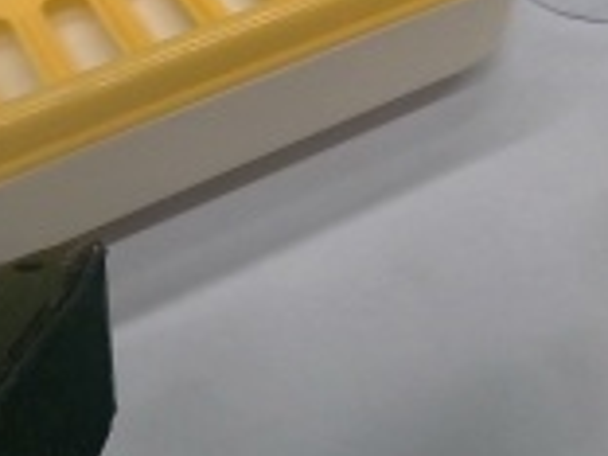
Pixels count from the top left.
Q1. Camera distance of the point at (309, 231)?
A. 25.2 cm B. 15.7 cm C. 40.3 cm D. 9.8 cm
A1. B

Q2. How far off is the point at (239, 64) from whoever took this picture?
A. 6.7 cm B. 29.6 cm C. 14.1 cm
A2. C

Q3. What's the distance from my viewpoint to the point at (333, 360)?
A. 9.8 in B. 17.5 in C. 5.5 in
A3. C

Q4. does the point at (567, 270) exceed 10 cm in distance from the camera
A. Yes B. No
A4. A

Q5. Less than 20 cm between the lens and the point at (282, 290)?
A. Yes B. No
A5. A

